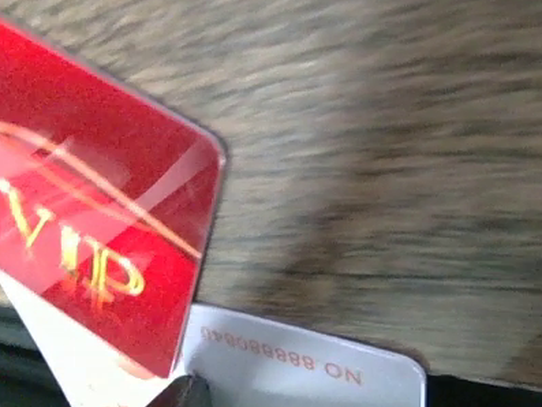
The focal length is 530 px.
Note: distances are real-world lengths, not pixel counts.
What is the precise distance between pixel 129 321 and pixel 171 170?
0.036m

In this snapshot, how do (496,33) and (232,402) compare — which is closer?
(496,33)

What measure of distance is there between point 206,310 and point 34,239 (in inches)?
1.39

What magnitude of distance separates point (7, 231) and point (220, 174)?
5.2 centimetres

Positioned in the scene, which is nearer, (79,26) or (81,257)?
(79,26)

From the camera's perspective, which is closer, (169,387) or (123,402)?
(169,387)

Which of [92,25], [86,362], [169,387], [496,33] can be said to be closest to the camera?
[496,33]

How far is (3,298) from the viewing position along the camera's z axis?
115 mm

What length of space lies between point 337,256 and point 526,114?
1.06 inches

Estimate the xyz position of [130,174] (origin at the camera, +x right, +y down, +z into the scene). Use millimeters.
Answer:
(-19, -4, 72)

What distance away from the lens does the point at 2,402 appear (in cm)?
15.7

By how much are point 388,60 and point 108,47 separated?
0.033 meters

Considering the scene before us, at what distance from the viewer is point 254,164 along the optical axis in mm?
61

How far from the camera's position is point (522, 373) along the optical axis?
0.058 m

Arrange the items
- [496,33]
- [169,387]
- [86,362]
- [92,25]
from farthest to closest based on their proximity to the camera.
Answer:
[86,362] → [169,387] → [92,25] → [496,33]

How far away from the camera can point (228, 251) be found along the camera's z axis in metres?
0.072

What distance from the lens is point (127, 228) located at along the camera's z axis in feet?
0.260

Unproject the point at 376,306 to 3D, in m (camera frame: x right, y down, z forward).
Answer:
(0.013, 0.013, 0.064)

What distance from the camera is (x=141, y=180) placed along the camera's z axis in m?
0.072

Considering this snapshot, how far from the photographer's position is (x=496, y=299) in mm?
55

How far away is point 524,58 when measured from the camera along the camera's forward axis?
42 millimetres

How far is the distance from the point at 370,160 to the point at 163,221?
33 millimetres

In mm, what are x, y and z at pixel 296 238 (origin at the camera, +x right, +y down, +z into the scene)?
(3, 4, 64)
